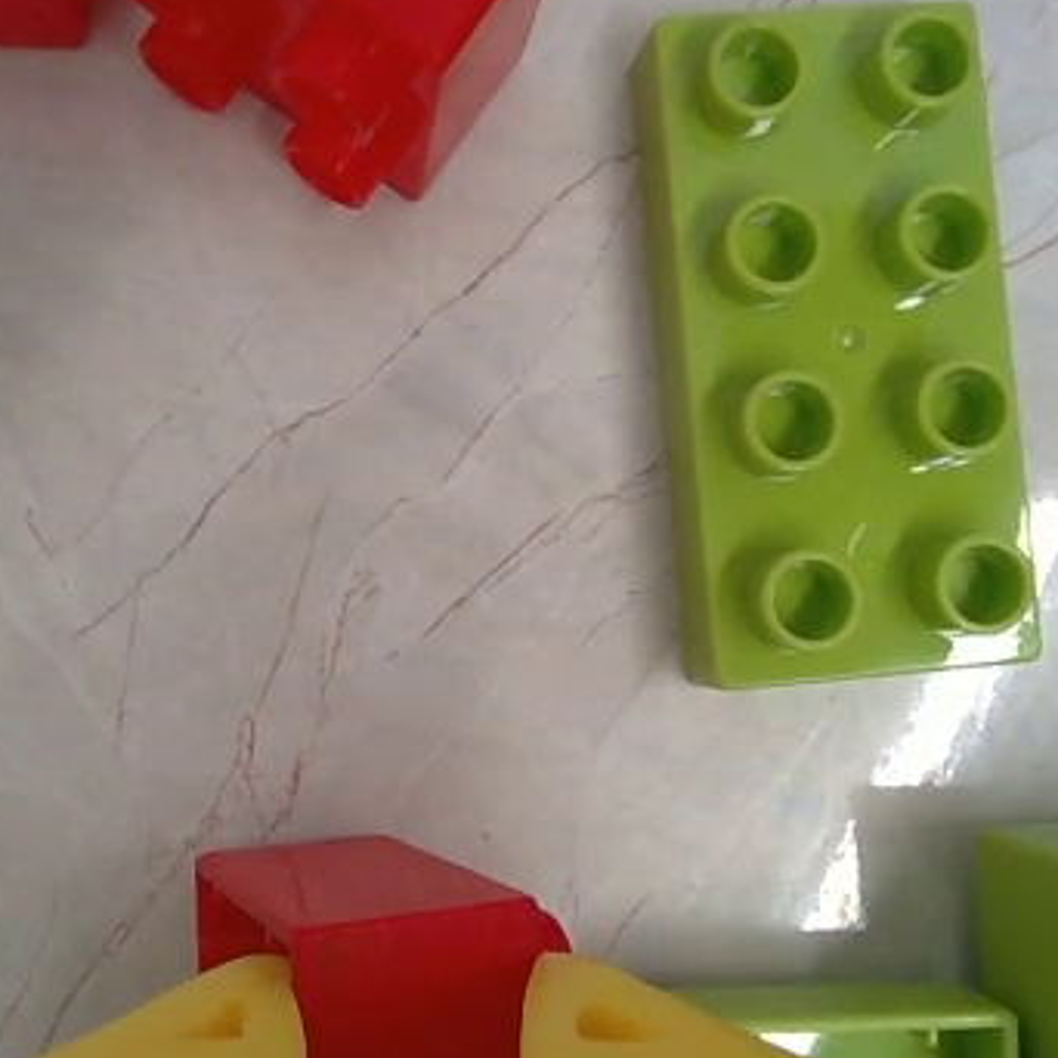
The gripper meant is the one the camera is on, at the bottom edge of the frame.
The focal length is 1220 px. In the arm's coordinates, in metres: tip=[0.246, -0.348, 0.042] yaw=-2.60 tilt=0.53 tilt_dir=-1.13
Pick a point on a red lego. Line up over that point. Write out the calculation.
Red lego: at (412, 951)
Going straight down, the gripper lands at: (416, 1035)
Offset right in the picture ≈ -0.001 m
Offset up in the picture ≈ 0.009 m
Picture right, in the arm's axes = (cos(yaw), sin(yaw)) = (cos(-2.60), sin(-2.60)) = (-0.857, -0.516)
Picture up, in the arm's axes = (-sin(yaw), cos(yaw)) = (0.516, -0.857)
Move = offset right * picture right + offset up * picture up = -0.001 * (-0.857, -0.516) + 0.009 * (0.516, -0.857) = (0.006, -0.007) m
New position = tip + move = (0.246, -0.348) + (0.006, -0.007) = (0.252, -0.355) m
Distance to move = sqrt(0.006^2 + (-0.007)^2) = 0.009 m
Lined up before moving (within 0.02 m)? 0.009 < 0.02, so yes
